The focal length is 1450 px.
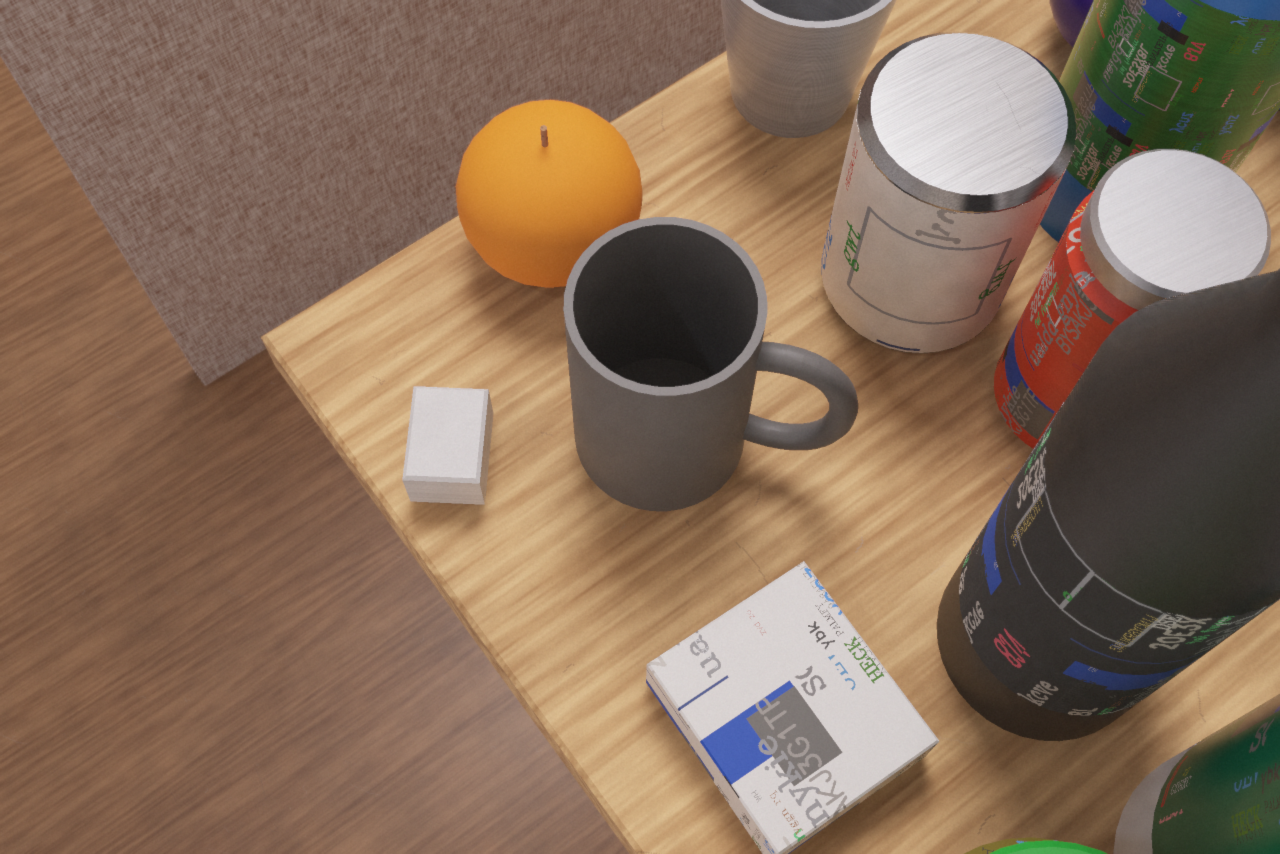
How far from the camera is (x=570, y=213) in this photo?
53.1 cm

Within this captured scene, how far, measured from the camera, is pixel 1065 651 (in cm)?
42.6

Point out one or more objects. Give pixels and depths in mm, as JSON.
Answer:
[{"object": "mug", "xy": [675, 335], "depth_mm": 548}, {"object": "jar", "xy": [1125, 268], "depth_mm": 442}]

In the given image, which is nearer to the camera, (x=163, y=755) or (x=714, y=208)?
(x=714, y=208)

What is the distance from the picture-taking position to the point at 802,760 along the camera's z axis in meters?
0.480

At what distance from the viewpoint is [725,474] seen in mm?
540

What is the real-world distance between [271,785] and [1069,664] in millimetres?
821

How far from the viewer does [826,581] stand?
0.534m

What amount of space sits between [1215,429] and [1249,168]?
334 mm

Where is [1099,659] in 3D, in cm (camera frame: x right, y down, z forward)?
(13.3, 6.7, 41.9)

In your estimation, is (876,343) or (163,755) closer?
(876,343)

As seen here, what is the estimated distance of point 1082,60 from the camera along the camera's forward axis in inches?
20.71

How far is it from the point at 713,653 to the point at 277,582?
0.757 m

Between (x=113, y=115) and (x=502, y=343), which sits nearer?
(x=502, y=343)

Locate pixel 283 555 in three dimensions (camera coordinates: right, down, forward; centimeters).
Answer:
(-29.3, 10.5, 118.9)

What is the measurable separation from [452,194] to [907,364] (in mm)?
767

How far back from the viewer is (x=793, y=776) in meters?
0.478

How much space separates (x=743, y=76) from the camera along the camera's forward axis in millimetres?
587
